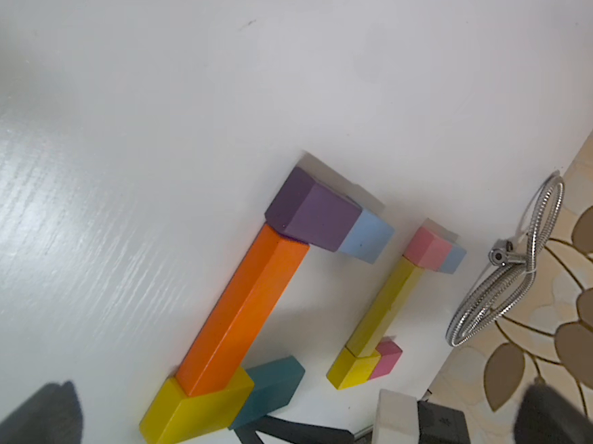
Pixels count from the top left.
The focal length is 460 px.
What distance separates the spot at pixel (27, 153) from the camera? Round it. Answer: 13 centimetres
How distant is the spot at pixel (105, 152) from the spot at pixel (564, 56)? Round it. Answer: 45 centimetres
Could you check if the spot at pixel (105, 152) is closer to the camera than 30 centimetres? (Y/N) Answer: Y
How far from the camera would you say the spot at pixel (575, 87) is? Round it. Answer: 50 centimetres
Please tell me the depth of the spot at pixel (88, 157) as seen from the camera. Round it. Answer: 14 centimetres
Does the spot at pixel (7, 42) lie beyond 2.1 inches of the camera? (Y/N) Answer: Y
